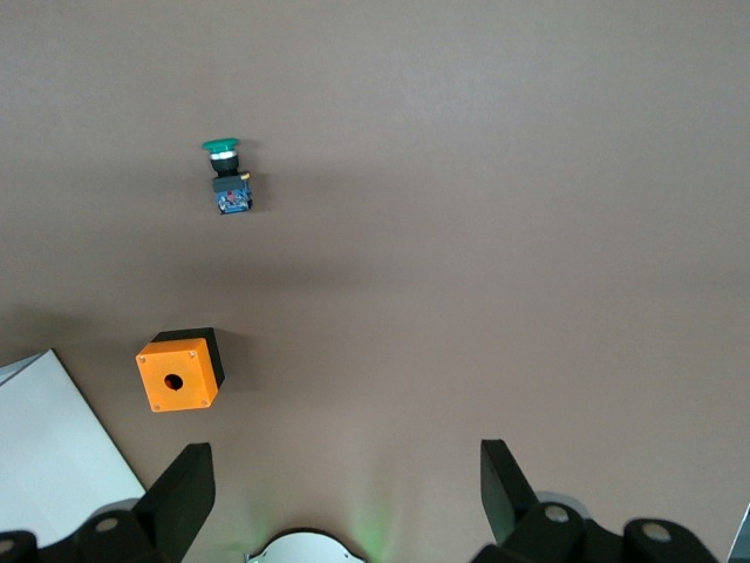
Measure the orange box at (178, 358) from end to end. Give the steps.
True span ≈ 9.8 cm
Edges: (176, 330), (183, 410)
Apparent span = √((183 - 176)² + (410 - 330)²) = 80 px
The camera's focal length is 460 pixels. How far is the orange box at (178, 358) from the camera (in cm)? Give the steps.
Depth = focal length × true span / apparent span = 460 × 9.8 / 80 = 56.4 cm
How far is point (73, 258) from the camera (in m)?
0.54
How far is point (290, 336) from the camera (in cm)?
58.1
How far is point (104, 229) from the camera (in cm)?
53.0
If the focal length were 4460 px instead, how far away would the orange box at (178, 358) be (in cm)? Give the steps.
Depth = focal length × true span / apparent span = 4460 × 9.8 / 80 = 546.4 cm
